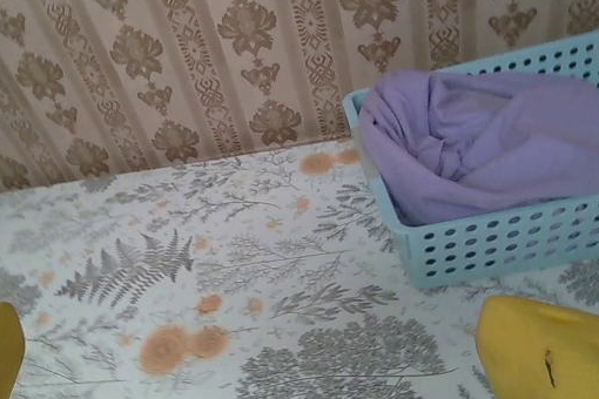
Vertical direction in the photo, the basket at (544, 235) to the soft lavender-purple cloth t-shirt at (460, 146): up.
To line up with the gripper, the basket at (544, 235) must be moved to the left in this image.
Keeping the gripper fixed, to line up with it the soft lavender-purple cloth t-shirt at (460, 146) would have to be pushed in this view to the left.
